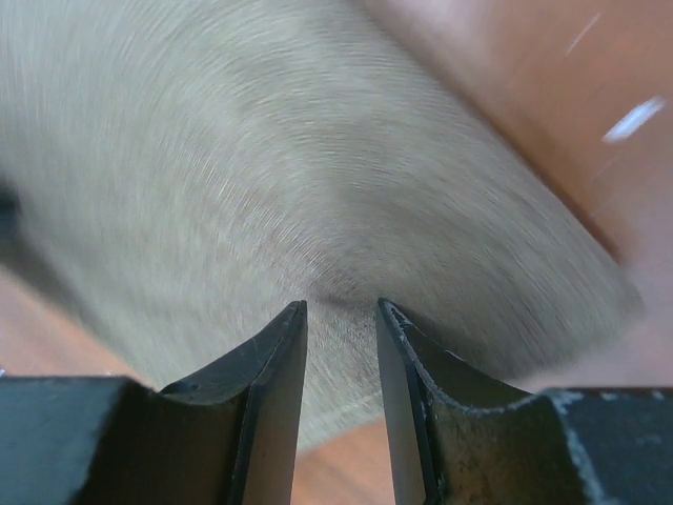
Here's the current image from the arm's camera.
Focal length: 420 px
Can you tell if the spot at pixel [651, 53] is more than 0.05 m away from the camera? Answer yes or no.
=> yes
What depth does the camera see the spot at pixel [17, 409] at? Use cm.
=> Along the camera's viewing axis, the spot at pixel [17, 409] is 3.2 cm out.
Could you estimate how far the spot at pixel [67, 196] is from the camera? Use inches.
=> Relative to the camera, the spot at pixel [67, 196] sits at a depth of 7.9 in.
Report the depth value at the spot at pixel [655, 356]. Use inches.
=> The range from the camera to the spot at pixel [655, 356] is 4.8 in.
